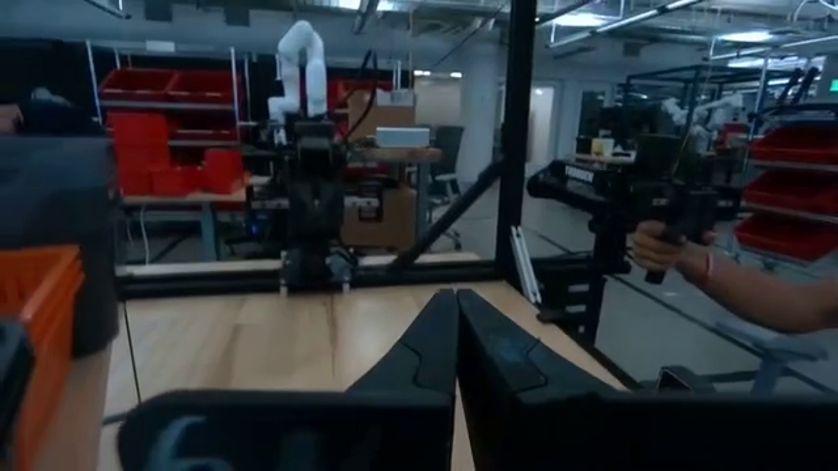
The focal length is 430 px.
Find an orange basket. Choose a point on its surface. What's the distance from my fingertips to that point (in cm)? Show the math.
Where the fingertips would meet: pixel (461, 313), depth ≈ 11.0 cm
Orange basket: pixel (47, 312), depth ≈ 17.3 cm
Forward = object depth − fingertip depth = 17.3 − 11.0 = 6.3 cm
Right of the fingertips ≈ -16.5 cm
Down from the fingertips ≈ 1.1 cm
Distance = √(forward² + right² + down²) = √(6.3² + (-16.5)² + 1.1²) = 17.7 cm
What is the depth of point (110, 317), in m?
0.273
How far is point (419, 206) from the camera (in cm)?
266.1
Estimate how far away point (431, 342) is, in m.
0.075
